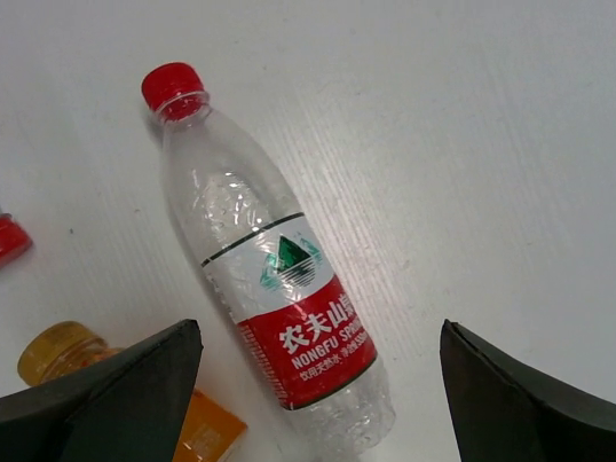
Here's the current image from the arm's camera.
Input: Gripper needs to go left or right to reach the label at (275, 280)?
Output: For the label at (275, 280), it's left.
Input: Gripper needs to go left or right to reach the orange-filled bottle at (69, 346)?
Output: For the orange-filled bottle at (69, 346), it's left.
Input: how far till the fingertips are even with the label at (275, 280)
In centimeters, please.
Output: 5.9 cm or so.
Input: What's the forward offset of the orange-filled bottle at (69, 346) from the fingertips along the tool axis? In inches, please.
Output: Approx. 1.5 in.
